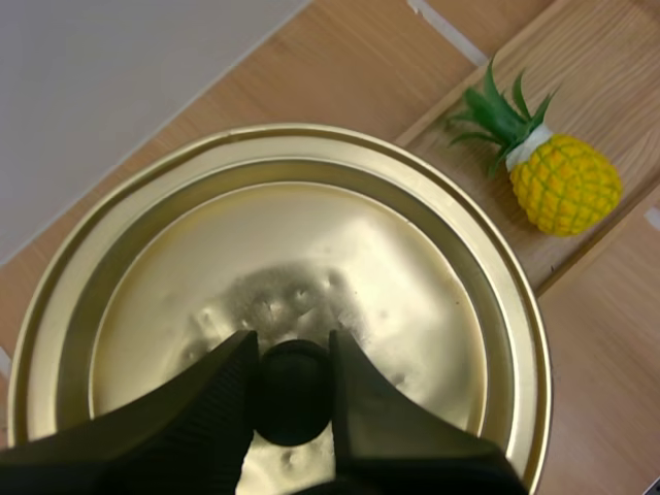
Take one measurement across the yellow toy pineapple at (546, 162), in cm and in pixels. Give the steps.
Physical span ≈ 14.4 cm
Opposite edges: (470, 87), (602, 218)
Span in the image = √((602 - 470)² + (218 - 87)²) = 186 px
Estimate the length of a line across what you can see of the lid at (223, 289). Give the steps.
Physical span ≈ 16.5 cm
Opposite edges: (44, 274), (539, 316)
Span in the image = √((539 - 44)² + (316 - 274)²) = 497 px
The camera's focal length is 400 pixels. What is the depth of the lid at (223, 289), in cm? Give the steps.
Distance = focal length × physical span / span in the image = 400 × 16.5 / 497 = 13.3 cm
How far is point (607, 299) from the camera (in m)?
0.315
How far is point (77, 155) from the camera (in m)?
0.283
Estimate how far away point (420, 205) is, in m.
0.143
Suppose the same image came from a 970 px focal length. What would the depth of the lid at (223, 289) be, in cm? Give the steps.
Distance = focal length × physical span / span in the image = 970 × 16.5 / 497 = 32.2 cm
